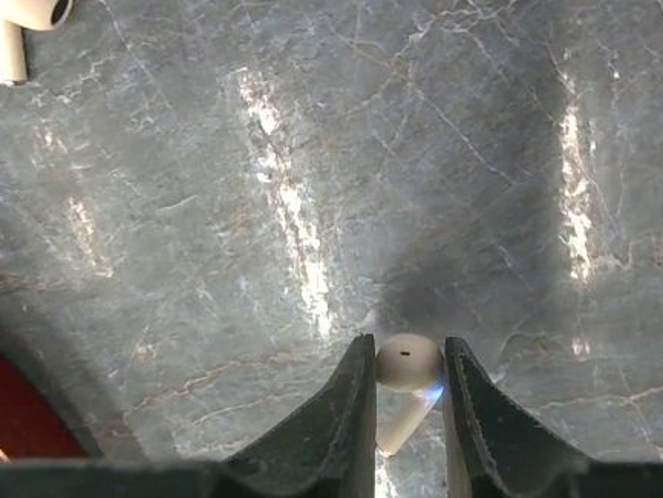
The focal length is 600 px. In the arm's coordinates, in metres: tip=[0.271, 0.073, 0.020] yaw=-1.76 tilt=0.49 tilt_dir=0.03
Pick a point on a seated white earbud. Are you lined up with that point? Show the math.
Seated white earbud: at (409, 359)
Going straight down, the gripper lands at: (413, 352)
Offset right in the picture ~ -0.001 m
Offset up in the picture ~ 0.000 m
Picture right, in the arm's axes = (cos(yaw), sin(yaw)) = (cos(-1.76), sin(-1.76)) = (-0.188, -0.982)
Picture up, in the arm's axes = (-sin(yaw), cos(yaw)) = (0.982, -0.188)
Move = offset right * picture right + offset up * picture up = -0.001 * (-0.188, -0.982) + 0.000 * (0.982, -0.188) = (0.000, 0.001) m
New position = tip + move = (0.271, 0.073) + (0.000, 0.001) = (0.271, 0.074) m
Distance to move = sqrt(0.000**2 + 0.001**2) = 0.001 m
Lined up (within 0.02 m)? 0.001 < 0.02, so yes
